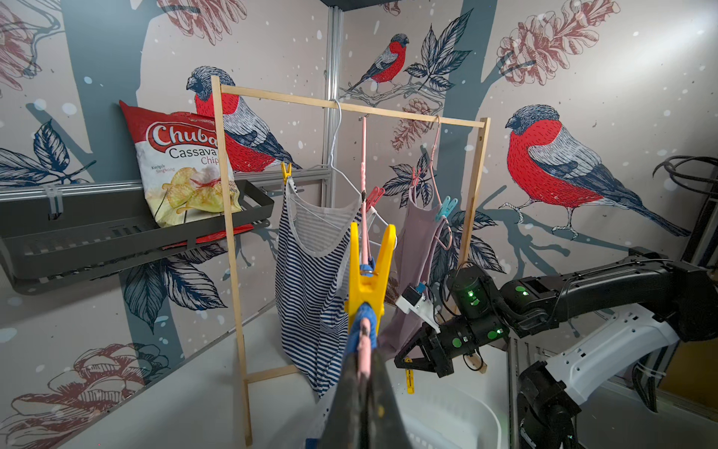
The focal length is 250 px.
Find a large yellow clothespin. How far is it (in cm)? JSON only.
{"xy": [360, 290], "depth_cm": 10.4}
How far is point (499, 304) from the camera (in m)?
0.41
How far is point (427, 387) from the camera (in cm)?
57.5
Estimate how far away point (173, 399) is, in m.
0.54
